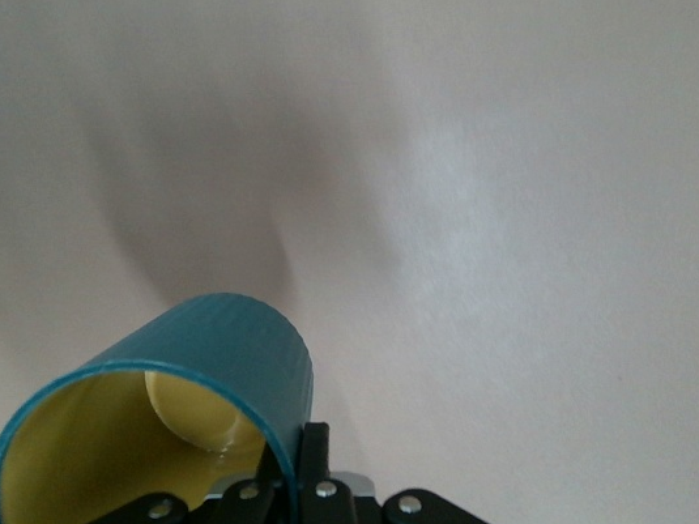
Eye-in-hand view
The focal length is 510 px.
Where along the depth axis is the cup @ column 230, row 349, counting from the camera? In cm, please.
14.3 centimeters
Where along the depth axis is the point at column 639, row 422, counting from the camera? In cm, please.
29.2 centimeters
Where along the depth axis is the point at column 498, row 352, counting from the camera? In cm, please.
28.7 centimeters
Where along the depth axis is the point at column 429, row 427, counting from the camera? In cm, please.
29.8 centimeters
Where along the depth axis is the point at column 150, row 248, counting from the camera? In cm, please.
28.3 centimeters
